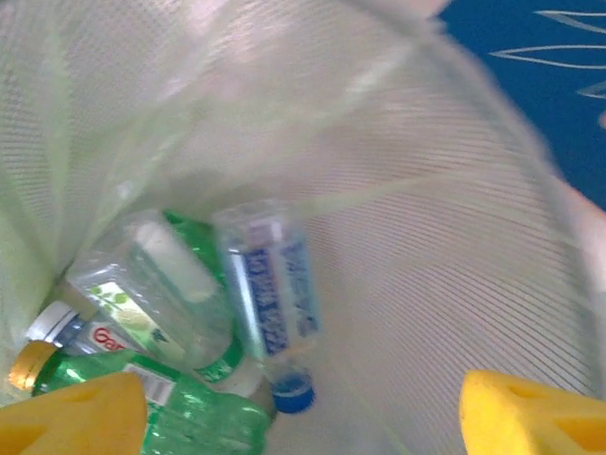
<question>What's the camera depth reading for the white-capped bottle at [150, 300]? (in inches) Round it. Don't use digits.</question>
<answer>Eleven inches</answer>
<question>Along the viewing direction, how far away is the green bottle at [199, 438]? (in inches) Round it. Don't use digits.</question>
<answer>Ten inches</answer>
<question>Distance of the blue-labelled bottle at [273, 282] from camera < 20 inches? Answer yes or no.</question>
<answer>Yes</answer>
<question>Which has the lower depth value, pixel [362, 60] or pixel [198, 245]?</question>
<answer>Pixel [362, 60]</answer>
